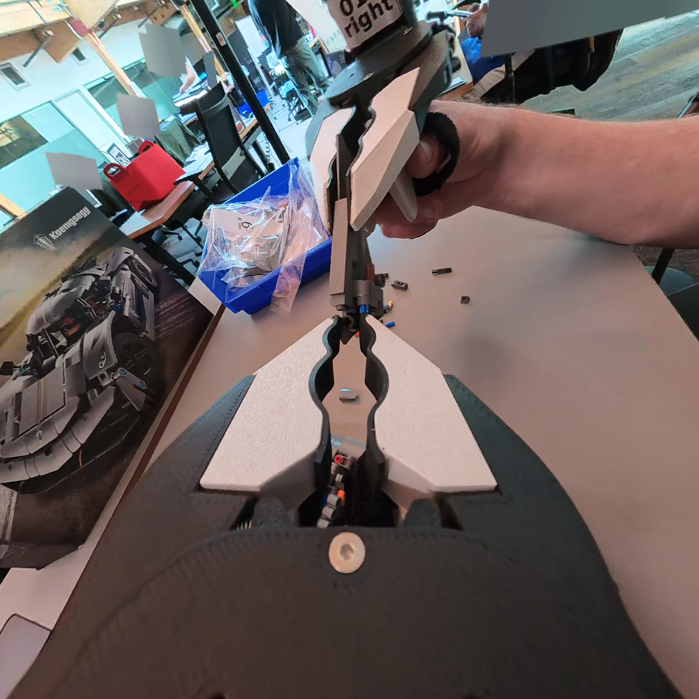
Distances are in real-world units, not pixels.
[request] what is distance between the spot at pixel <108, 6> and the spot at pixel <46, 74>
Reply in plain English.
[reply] Somewhere around 145.5 cm.
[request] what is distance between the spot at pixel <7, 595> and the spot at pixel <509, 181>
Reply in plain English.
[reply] Somewhere around 72.9 cm.
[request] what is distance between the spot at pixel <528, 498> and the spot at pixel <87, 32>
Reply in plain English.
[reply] Somewhere around 808.7 cm.
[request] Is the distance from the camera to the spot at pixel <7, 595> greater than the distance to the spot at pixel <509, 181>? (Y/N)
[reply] Y
